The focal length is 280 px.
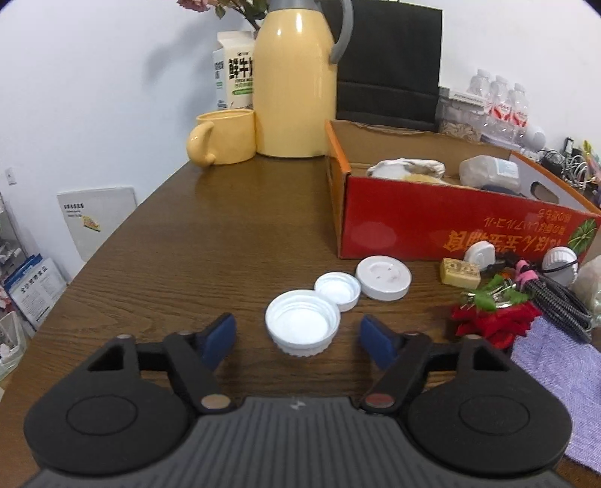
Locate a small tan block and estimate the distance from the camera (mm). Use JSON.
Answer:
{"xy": [460, 270], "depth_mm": 194}

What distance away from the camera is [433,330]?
16.4cm

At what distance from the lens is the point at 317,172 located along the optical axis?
0.384 m

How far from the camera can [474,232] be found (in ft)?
0.649

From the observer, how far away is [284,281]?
20.4 cm

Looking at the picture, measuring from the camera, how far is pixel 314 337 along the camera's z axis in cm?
14.6

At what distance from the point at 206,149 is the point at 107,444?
426 mm

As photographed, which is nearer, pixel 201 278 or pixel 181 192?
pixel 201 278

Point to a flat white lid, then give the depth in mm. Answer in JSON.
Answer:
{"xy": [382, 276], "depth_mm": 193}

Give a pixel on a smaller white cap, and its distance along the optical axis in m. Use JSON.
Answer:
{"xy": [336, 291], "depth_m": 0.183}

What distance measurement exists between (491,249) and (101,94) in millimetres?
965

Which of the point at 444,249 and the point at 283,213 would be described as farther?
the point at 283,213

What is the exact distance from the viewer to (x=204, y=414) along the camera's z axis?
0.055 m

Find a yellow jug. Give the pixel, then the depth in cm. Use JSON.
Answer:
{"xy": [295, 80], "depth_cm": 36.2}

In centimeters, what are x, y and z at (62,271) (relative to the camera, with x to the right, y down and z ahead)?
(-118.1, 10.4, 103.3)

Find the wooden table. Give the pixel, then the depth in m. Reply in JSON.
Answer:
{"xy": [225, 240], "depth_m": 0.246}

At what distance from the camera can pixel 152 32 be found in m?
0.493

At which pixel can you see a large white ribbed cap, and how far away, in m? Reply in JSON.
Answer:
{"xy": [302, 328], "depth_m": 0.150}

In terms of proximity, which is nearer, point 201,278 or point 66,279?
point 201,278

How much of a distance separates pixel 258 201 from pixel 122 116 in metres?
0.660

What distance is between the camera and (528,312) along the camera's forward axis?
0.121 m

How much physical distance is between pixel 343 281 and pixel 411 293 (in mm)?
53

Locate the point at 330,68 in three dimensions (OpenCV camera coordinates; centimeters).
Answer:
(4.8, -28.1, 36.4)
